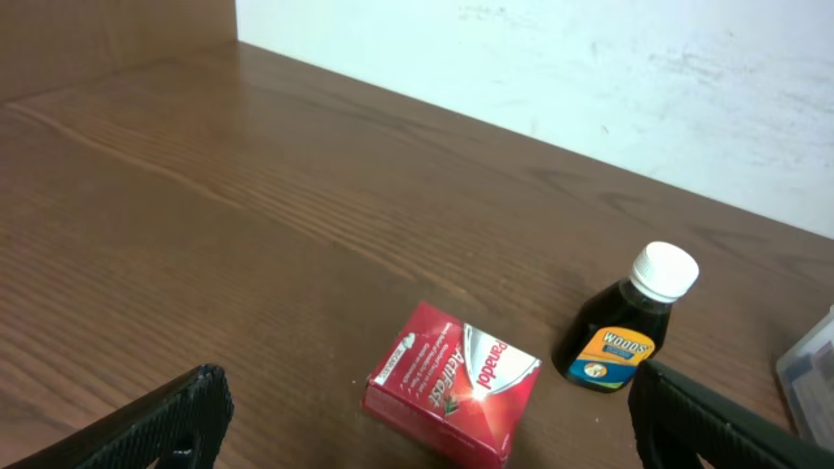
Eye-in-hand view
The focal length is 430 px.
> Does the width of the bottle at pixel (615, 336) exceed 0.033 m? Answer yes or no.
Yes
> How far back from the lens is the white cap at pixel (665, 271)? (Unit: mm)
231 mm, roughly.
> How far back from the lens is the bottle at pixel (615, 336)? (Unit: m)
The camera is 0.259 m from the bottle at pixel (615, 336).
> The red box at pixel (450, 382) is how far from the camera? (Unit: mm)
241 mm, roughly.
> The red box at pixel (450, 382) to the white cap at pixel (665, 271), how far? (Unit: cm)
Straight line: 13.4 cm.
